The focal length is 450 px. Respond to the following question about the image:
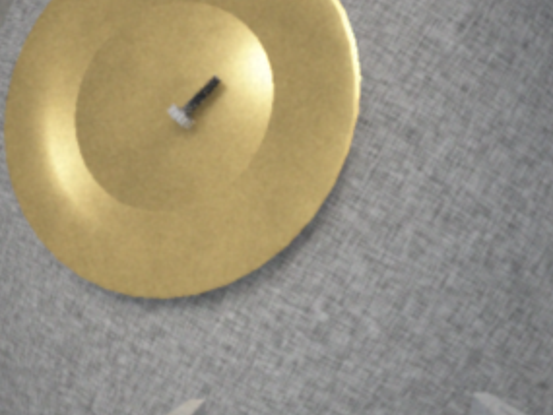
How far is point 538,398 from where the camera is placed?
0.871 feet

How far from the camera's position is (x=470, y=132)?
27.0 cm

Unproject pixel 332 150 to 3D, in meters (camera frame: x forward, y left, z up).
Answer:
(0.263, -0.032, 0.034)

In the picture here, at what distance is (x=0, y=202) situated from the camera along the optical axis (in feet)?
1.08

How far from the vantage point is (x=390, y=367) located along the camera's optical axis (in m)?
0.28

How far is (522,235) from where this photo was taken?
0.872ft

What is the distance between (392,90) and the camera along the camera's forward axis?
0.910 ft

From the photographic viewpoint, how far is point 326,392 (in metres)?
0.29

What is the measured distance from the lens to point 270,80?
0.29m

